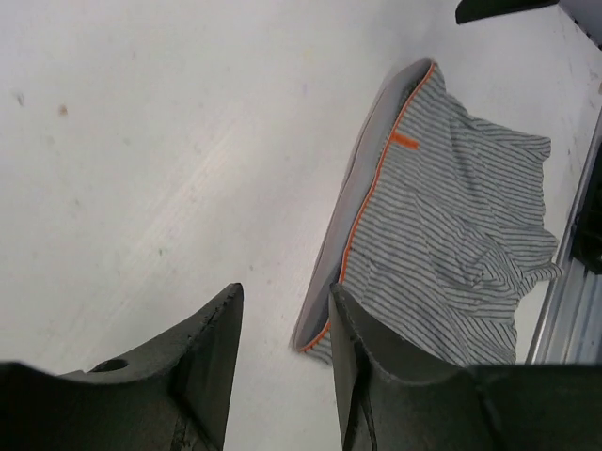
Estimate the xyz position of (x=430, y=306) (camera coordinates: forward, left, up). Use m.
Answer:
(0.348, -0.117, -0.074)

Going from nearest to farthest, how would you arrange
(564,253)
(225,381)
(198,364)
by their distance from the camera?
(198,364) → (225,381) → (564,253)

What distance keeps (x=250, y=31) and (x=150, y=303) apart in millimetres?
247

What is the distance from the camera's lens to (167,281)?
0.879 ft

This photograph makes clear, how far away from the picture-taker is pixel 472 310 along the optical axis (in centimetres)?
37.1

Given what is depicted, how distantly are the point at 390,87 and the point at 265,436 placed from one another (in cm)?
34.0

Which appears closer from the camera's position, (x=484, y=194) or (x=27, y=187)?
(x=27, y=187)

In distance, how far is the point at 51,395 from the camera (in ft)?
0.123

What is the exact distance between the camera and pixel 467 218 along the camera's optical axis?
0.384m

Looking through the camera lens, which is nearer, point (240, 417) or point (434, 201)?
point (240, 417)

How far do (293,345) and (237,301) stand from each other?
7.15 inches

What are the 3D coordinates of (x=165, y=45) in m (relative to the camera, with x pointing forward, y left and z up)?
(0.295, 0.115, 0.149)

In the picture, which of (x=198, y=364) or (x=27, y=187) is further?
(x=27, y=187)

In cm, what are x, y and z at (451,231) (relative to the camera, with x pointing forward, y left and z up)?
(37.4, -14.8, -0.3)

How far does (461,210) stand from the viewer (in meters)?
0.385

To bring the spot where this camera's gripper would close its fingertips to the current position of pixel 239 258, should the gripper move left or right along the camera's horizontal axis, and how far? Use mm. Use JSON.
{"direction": "left", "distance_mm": 45}

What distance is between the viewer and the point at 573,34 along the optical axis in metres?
0.523

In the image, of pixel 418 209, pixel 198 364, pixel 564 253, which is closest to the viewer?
pixel 198 364

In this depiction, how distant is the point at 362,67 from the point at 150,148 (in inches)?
8.72

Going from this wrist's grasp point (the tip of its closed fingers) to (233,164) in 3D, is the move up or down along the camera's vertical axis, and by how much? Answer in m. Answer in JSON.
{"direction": "up", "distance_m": 0.077}

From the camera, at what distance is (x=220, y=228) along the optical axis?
288 mm

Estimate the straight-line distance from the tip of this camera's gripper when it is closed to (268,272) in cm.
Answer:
15.2

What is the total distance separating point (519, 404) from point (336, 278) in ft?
0.933

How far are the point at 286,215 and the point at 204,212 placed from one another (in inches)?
2.65

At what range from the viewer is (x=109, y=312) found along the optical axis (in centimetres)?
25.1

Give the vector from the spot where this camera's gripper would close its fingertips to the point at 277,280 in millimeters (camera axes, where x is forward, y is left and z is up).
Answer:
(151, 16, -18)

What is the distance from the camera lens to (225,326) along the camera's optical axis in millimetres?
105
